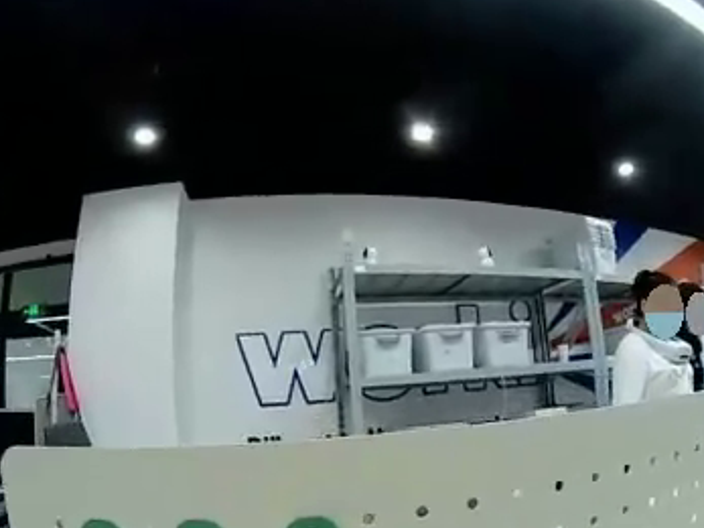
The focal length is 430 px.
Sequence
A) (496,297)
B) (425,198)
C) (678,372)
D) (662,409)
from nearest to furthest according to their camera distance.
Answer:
1. (662,409)
2. (678,372)
3. (496,297)
4. (425,198)

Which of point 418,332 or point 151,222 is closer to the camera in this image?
point 418,332

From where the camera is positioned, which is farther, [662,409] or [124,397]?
[124,397]

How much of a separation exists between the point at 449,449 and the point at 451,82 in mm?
2617

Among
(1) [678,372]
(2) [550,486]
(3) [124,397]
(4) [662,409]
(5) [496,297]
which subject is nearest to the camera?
(2) [550,486]

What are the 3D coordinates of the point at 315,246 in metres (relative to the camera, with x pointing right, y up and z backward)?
(-0.239, 0.116, -2.819)

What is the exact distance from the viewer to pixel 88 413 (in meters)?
1.996

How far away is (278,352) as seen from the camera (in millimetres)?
2546

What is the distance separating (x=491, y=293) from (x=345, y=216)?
43.41 inches

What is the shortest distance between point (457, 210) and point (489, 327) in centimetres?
120.3

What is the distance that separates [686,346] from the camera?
3.996 ft

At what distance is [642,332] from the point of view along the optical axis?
134.5 cm

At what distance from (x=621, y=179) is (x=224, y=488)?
3790mm

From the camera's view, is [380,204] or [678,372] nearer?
[678,372]

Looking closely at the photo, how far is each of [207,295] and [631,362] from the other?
232.9 centimetres

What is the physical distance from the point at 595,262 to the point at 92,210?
128.27 inches

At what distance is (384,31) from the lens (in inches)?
82.46

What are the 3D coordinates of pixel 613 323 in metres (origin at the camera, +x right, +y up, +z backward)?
(2.060, -0.379, -2.916)

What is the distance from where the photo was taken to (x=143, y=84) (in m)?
2.169

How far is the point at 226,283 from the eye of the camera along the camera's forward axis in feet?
8.671

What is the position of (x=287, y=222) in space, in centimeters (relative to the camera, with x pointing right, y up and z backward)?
(-43.1, 28.6, -284.9)

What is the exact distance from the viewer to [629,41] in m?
1.927

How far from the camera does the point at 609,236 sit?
262.4 centimetres
